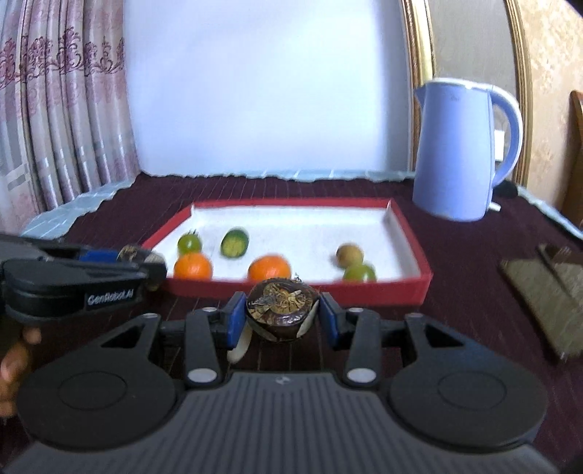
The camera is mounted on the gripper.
Which lies at the greater depth: the blue kettle at (459, 150) or the red-rimmed white tray at (412, 237)?
blue kettle
Taking the dark brown round fruit at (281, 308) as the reference, how far behind it is the brown kiwi at (350, 254) in depth in millimeters? A rough figure will do. Just the number.
158
Let me know the depth of the surface at (60, 251). (Unit: millimeters) A rough figure will do. Just the number.
154
Can you tell how far the surface at (129, 391) is from the camera in millimeters? A rough figure will do. Just the number.
45
Is the surface at (423, 101) or is the surface at (154, 330) the farther one from the camera?
surface at (423, 101)
